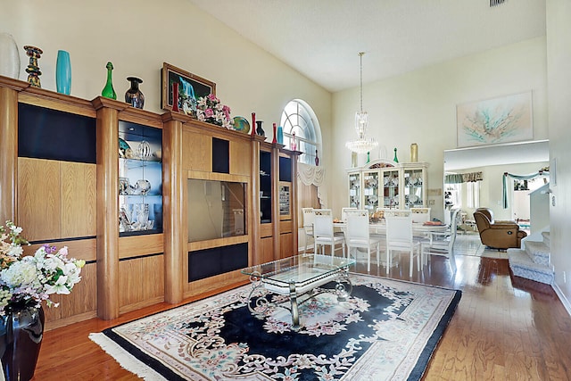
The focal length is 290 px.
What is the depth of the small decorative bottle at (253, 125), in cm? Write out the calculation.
Edge pixels: (253, 112), (253, 135)
Real size ≈ 34.9 cm
Apparent size = 135 - 112 = 23 px
Distance = focal length × real size / apparent size = 290 × 34.9 / 23 = 440.0 cm
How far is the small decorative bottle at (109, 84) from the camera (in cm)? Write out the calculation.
Edge pixels: (107, 61), (112, 99)
Real size ≈ 37.6 cm
Apparent size = √((112 - 107)² + (99 - 61)²) = 38 px
Distance = focal length × real size / apparent size = 290 × 37.6 / 38 = 286.9 cm
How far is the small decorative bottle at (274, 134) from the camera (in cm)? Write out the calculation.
Edge pixels: (274, 122), (274, 143)
Real size ≈ 34.9 cm
Apparent size = 143 - 122 = 21 px
Distance = focal length × real size / apparent size = 290 × 34.9 / 21 = 482.0 cm
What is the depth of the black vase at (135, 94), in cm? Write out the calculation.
Edge pixels: (134, 76), (134, 107)
Real size ≈ 33.9 cm
Apparent size = 107 - 76 = 31 px
Distance = focal length × real size / apparent size = 290 × 33.9 / 31 = 317.1 cm
